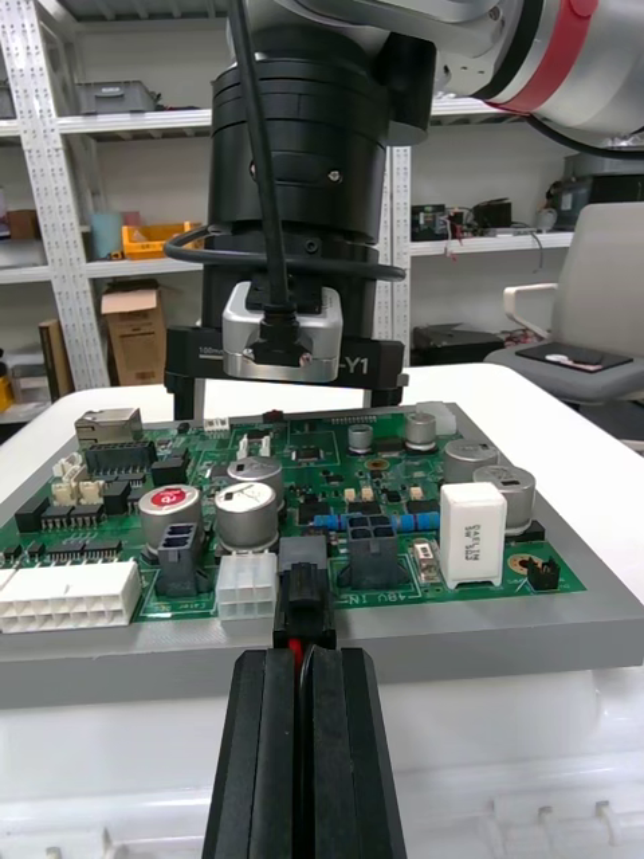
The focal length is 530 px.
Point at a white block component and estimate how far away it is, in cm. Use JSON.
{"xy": [472, 526], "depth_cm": 13.0}
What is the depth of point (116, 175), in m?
2.535
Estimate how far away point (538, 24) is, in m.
0.273
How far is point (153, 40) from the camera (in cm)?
241.1
